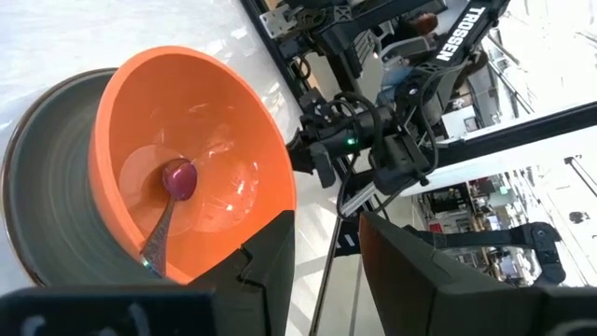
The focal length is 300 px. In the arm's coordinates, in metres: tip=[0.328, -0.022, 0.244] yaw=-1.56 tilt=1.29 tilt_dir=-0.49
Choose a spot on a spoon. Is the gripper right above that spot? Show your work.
Spoon: at (170, 201)
Going straight down, the gripper lands at: (28, 305)
Gap right in the picture ≈ 0.051 m
Gap up in the picture ≈ 0.095 m
Picture right, in the arm's axes = (cos(yaw), sin(yaw)) = (cos(-1.56), sin(-1.56)) = (0.011, -1.000)
Picture up, in the arm's axes = (-sin(yaw), cos(yaw)) = (1.000, 0.011)
Move = gap right × picture right + gap up × picture up = 0.051 × (0.011, -1.000) + 0.095 × (1.000, 0.011) = (0.096, -0.050) m
Goal = tip + move = (0.328, -0.022) + (0.096, -0.050) = (0.424, -0.072) m
Length of the move = √(0.096² + (-0.050)²) = 0.108 m
Lined up (within 0.02 m)? 0.108 ≥ 0.02, so no
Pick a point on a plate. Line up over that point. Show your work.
Plate: at (47, 177)
Going straight down, the gripper lands at: (28, 305)
Gap right in the picture ≈ -0.031 m (measured parallel to the ground, though from here the point appears right of the landing spot)
Gap up in the picture ≈ 0.086 m
Picture right, in the arm's axes = (cos(yaw), sin(yaw)) = (cos(-1.56), sin(-1.56)) = (0.011, -1.000)
Picture up, in the arm's axes = (-sin(yaw), cos(yaw)) = (1.000, 0.011)
Move = gap right × picture right + gap up × picture up = -0.031 × (0.011, -1.000) + 0.086 × (1.000, 0.011) = (0.086, 0.032) m
Goal = tip + move = (0.328, -0.022) + (0.086, 0.032) = (0.414, 0.010) m
Length of the move = √(0.086² + 0.032²) = 0.092 m
Lined up already (within 0.02 m)? 0.092 ≥ 0.02, so no
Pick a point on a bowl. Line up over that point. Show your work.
Bowl: at (201, 152)
Going straight down, the gripper lands at: (28, 305)
Gap right in the picture ≈ 0.073 m
Gap up in the picture ≈ 0.171 m
Picture right, in the arm's axes = (cos(yaw), sin(yaw)) = (cos(-1.56), sin(-1.56)) = (0.011, -1.000)
Picture up, in the arm's axes = (-sin(yaw), cos(yaw)) = (1.000, 0.011)
Move = gap right × picture right + gap up × picture up = 0.073 × (0.011, -1.000) + 0.171 × (1.000, 0.011) = (0.172, -0.071) m
Goal = tip + move = (0.328, -0.022) + (0.172, -0.071) = (0.500, -0.093) m
Length of the move = √(0.172² + (-0.071)²) = 0.186 m
Lined up already (within 0.02 m)? 0.186 ≥ 0.02, so no
